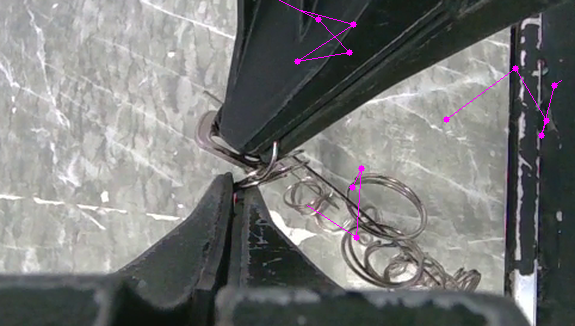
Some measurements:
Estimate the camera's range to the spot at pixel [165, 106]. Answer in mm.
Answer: 357 mm
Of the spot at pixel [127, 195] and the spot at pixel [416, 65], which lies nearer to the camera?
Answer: the spot at pixel [416, 65]
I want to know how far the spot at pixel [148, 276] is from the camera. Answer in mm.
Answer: 80 mm
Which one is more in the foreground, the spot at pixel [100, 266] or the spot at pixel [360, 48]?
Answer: the spot at pixel [360, 48]
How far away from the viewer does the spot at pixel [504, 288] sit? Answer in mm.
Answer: 273 mm
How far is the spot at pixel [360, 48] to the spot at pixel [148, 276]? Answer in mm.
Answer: 55 mm
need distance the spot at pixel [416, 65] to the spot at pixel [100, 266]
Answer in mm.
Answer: 297 mm
